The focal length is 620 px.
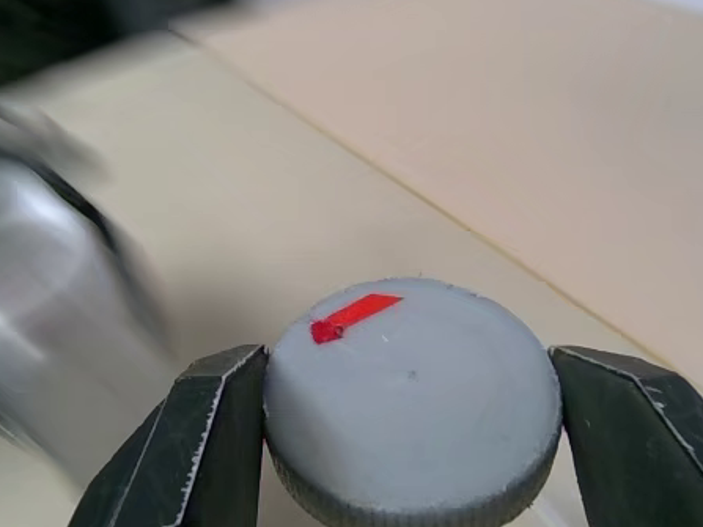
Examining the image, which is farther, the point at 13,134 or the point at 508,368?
the point at 13,134

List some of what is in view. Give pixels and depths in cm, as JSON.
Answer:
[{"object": "lid", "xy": [411, 406], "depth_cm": 9.1}]

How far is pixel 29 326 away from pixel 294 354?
7.9cm

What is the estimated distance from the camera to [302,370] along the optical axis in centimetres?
9.9

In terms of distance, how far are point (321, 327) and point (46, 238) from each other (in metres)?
0.09

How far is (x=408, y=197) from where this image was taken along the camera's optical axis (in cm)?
41.1

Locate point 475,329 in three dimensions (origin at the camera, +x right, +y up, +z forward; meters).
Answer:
(0.021, -0.011, 0.103)

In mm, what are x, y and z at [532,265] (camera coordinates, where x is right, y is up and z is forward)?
(100, -1, 346)

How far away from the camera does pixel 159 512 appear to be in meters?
0.06

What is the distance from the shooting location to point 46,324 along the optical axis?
0.15m

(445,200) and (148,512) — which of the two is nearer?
(148,512)

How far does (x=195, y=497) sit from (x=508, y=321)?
6.2 centimetres

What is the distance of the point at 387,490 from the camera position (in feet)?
0.26

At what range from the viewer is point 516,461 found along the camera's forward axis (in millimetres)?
83

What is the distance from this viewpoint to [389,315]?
107 millimetres

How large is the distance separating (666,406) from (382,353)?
0.04m

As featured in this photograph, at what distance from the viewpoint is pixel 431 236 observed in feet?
1.23

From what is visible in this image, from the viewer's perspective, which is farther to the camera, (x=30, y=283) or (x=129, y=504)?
(x=30, y=283)
